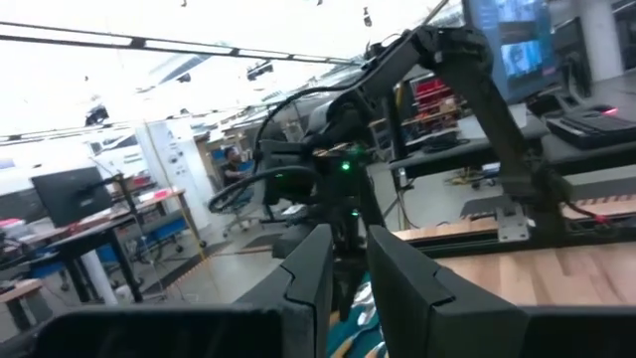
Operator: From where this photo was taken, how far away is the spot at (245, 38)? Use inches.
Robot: 167.8 in.
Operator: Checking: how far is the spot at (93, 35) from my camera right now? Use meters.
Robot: 3.100 m.
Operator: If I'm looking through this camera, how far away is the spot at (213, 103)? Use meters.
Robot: 5.270 m.
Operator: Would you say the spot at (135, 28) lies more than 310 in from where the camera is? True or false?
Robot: False.
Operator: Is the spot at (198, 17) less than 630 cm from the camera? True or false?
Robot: True.
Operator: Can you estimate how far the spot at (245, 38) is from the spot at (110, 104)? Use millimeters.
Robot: 2194 mm.
